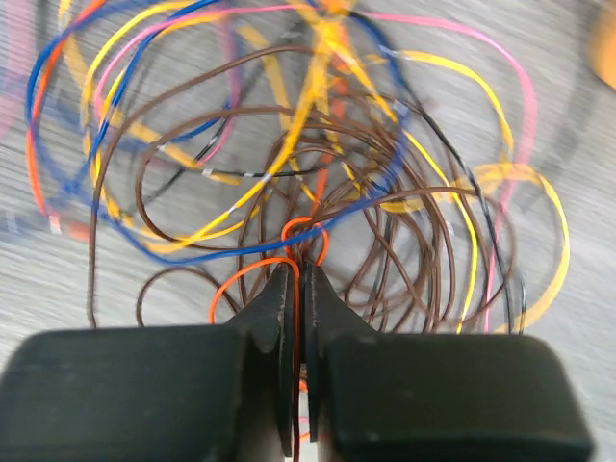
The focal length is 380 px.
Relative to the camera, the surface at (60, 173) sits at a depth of 6 inches.
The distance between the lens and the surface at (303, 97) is 6 inches.
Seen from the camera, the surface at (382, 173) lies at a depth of 6 inches.
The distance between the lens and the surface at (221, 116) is 6 inches.
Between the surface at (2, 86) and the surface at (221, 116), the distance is 3 inches.
